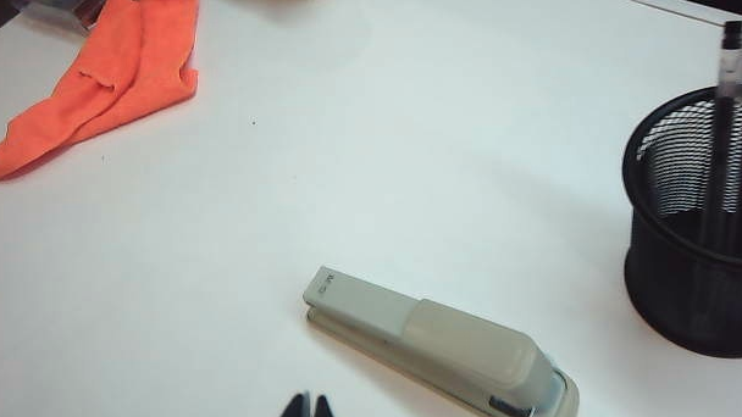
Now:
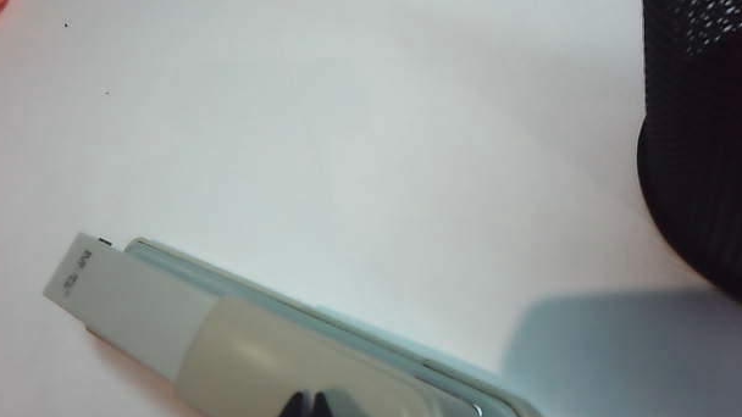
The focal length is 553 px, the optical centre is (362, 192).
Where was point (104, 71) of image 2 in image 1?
[292, 161]
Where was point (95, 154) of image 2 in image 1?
[292, 214]
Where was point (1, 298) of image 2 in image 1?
[228, 294]
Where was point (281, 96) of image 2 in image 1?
[422, 200]
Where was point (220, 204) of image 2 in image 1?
[385, 257]
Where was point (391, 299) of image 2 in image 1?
[492, 319]
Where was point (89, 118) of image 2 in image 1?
[285, 191]
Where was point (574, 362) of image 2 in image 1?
[586, 356]
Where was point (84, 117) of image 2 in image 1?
[280, 189]
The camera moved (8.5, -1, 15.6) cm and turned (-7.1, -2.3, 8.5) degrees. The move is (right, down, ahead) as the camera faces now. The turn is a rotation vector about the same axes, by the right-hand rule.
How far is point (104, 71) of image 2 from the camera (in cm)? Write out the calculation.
Same point in image 1: (292, 161)
Lens distortion: small
With the camera's turn undone = (292, 161) rotated by (7.1, 2.3, -8.5) degrees = (305, 101)
Parallax in x = 305 - 104 = 201 px
Pixels from centre = 305 - 362 = -57 px
Depth = (focal length × move right - pixels from centre × move ahead) / parallax = (553 × 8.5 - (-57) × 15.6) / 201 = (4700.5 - (-889.2)) / 201 = 5589.7 / 201 = 27.8 cm
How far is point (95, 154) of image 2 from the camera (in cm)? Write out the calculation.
Same point in image 1: (292, 214)
Lens distortion: small
With the camera's turn undone = (292, 214) rotated by (7.1, 2.3, -8.5) degrees = (313, 154)
Parallax in x = 313 - 95 = 218 px
Pixels from centre = 313 - 362 = -49 px
Depth = (focal length × move right - pixels from centre × move ahead) / parallax = (553 × 8.5 - (-49) × 15.6) / 218 = (4700.5 - (-764.4)) / 218 = 5464.9 / 218 = 25.1 cm
